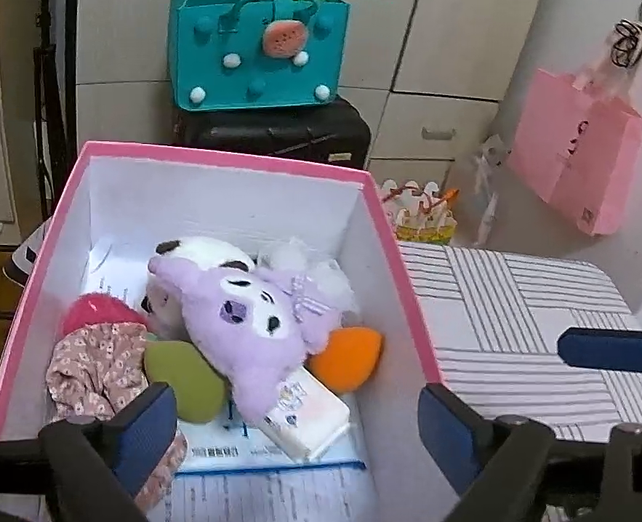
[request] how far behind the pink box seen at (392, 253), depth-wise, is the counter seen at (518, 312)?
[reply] Around 156 mm deeper.
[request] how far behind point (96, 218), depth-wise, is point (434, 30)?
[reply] Around 751 mm deeper.
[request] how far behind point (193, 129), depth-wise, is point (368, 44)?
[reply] Around 215 mm deeper.
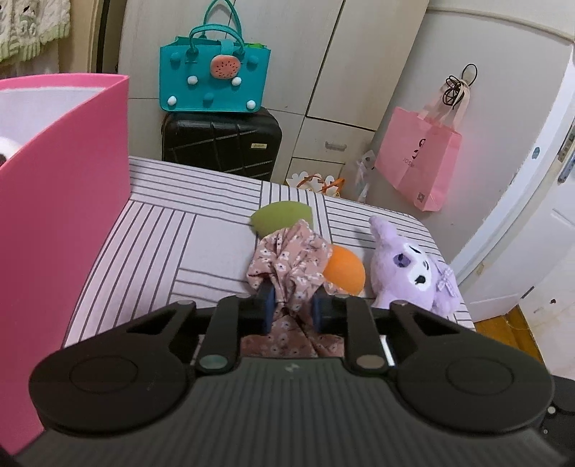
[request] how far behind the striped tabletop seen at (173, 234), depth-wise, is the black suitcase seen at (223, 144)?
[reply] Around 515 mm deeper.
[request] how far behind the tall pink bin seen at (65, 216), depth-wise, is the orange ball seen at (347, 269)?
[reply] Around 75 mm deeper.
